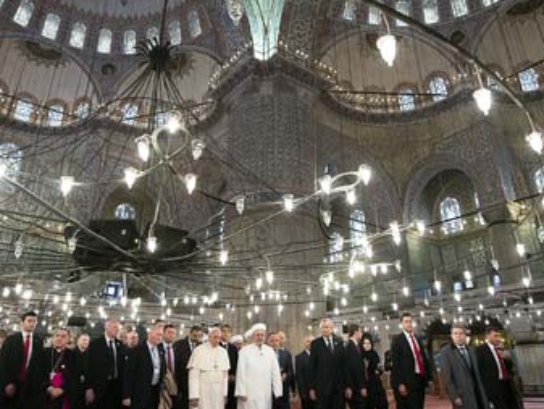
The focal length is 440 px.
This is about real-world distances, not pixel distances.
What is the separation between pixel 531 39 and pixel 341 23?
765 centimetres

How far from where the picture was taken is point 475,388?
4.46 metres

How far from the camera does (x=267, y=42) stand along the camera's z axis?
14070 millimetres

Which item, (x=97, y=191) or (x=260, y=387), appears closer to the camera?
(x=260, y=387)

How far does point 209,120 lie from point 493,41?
11808mm

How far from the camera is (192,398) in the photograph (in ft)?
14.4

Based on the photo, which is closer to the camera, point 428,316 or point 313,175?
point 313,175

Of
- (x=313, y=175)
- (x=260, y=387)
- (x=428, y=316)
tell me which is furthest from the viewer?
(x=428, y=316)

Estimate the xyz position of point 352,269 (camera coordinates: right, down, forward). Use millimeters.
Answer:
(1745, 1387, 9589)

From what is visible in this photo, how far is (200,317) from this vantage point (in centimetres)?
1448

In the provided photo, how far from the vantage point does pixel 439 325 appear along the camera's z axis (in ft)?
51.2

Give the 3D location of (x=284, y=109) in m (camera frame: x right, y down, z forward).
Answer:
(0.39, -2.96, 13.39)

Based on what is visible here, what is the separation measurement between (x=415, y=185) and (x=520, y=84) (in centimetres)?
548

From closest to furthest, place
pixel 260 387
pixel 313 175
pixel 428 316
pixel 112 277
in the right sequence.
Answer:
pixel 260 387 < pixel 313 175 < pixel 428 316 < pixel 112 277

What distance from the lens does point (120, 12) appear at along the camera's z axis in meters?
19.0

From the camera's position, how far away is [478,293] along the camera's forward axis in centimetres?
1440

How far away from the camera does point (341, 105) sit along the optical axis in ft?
54.2

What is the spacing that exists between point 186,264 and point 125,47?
1428cm

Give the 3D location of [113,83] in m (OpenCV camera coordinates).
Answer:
(-7.12, -5.46, 19.29)

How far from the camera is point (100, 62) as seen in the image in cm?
1895

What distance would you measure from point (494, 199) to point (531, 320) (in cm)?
394

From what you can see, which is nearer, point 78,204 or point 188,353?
point 188,353

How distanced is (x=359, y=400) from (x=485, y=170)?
12795mm
